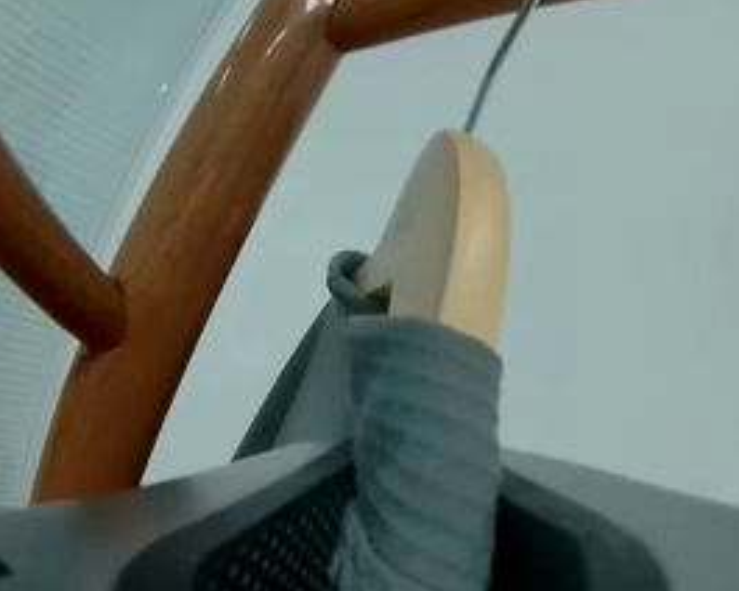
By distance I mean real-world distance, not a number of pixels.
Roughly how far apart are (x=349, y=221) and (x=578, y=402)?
473mm

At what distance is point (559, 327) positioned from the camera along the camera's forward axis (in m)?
0.50

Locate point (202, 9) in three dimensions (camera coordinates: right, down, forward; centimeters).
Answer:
(-35.4, -56.6, 70.9)

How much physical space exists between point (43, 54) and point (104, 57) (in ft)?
0.36

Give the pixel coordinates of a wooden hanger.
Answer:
(455, 238)

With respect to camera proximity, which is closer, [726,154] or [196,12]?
[726,154]

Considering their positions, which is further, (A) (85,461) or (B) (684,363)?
(B) (684,363)

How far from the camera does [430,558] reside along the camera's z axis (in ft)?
0.25

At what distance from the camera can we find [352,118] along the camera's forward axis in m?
0.80

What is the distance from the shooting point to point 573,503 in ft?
0.24

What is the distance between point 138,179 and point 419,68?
59.7 centimetres

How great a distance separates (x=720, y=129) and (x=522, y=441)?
1.566 ft

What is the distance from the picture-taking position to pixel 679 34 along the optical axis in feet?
1.48

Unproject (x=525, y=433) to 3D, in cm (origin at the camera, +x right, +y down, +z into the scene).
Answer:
(18.9, 17.4, 49.6)

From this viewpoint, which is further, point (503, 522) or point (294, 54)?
point (294, 54)

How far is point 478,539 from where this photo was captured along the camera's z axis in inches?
3.13

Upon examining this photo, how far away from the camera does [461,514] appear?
0.261 ft

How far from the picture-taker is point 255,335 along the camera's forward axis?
81.8 centimetres
